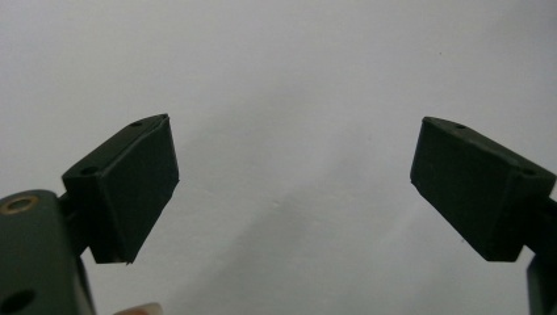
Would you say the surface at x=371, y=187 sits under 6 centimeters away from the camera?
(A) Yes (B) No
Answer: (B) No
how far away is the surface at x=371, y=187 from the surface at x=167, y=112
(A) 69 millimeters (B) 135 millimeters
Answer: (B) 135 millimeters
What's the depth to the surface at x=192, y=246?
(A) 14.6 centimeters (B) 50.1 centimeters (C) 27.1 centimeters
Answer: (A) 14.6 centimeters
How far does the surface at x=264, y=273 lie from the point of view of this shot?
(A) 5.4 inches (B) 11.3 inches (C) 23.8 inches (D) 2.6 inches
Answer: (A) 5.4 inches
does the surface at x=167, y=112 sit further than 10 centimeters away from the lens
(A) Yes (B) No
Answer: (A) Yes
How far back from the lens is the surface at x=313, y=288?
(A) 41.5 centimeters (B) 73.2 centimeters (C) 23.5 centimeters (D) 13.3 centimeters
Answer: (D) 13.3 centimeters
